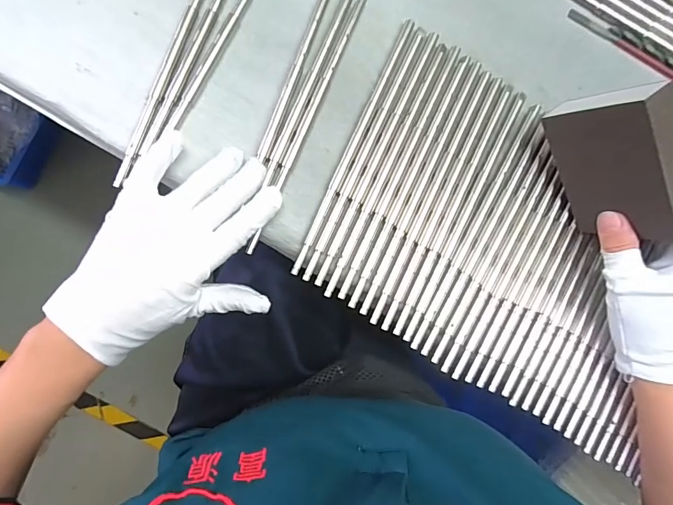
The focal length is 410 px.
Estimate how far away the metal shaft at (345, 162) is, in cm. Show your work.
Edges: (413, 22), (296, 274)
True size ~ 20.9 cm
Size in the image = sqrt((413 - 296)**2 + (274 - 22)**2) = 278 px
Distance = focal length * true size / size in the image = 410 * 20.9 / 278 = 30.8 cm
